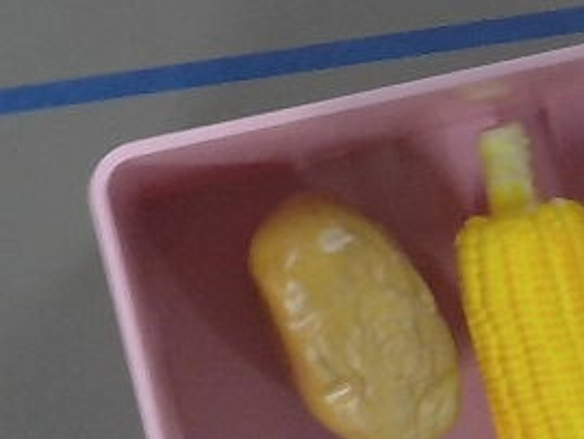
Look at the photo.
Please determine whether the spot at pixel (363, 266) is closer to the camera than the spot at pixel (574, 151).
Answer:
yes
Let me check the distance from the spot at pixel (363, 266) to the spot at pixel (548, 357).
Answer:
about 3 in
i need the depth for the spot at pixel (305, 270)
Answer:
about 14 in
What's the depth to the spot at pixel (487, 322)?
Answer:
about 15 in
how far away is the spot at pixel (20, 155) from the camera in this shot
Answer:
about 15 in
